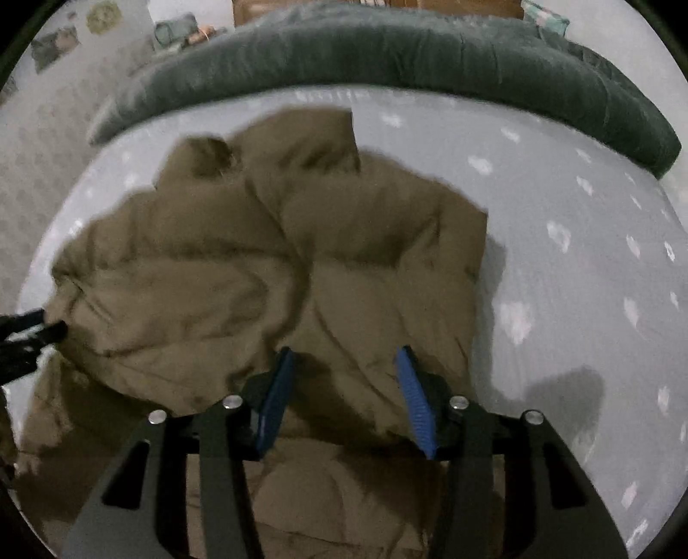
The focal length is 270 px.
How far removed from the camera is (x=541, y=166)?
0.29m

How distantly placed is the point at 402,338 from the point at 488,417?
78 mm

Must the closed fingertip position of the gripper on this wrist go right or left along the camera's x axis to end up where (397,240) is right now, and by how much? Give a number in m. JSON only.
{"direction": "right", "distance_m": 0.032}

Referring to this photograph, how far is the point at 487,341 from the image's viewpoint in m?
0.19

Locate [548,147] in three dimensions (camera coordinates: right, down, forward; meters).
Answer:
(0.356, -0.237, 0.313)

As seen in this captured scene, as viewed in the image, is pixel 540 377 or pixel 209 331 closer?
pixel 209 331

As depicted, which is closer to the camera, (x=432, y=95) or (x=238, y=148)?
(x=238, y=148)

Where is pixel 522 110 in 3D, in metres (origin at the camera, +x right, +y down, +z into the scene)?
(0.384, -0.375, 0.384)

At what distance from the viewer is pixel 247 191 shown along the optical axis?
15.2cm

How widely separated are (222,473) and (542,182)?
16.37 inches

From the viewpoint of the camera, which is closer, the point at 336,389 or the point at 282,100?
the point at 336,389

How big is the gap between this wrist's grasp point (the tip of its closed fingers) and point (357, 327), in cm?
2.1

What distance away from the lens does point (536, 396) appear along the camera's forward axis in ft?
0.52

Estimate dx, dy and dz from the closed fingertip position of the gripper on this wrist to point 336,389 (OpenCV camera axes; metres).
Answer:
(-0.005, 0.019, 0.002)

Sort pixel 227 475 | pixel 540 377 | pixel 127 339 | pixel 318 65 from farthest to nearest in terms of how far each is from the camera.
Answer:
pixel 318 65 → pixel 540 377 → pixel 127 339 → pixel 227 475

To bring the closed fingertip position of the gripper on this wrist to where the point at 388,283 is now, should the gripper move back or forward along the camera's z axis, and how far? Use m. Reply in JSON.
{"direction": "forward", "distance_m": 0.031}

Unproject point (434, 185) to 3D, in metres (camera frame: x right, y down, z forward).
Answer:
(0.061, -0.067, 0.166)

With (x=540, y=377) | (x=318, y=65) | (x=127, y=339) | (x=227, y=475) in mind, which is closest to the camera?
(x=227, y=475)

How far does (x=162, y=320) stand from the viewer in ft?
0.44

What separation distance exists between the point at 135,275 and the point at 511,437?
22.1 cm

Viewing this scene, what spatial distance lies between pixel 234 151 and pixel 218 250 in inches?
5.42

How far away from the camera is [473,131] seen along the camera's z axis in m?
0.33

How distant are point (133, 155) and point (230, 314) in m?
0.58

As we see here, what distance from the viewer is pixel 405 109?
369mm

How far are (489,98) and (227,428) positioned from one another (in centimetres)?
63.4

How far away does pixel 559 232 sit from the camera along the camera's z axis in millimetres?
230

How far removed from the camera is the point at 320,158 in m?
0.21
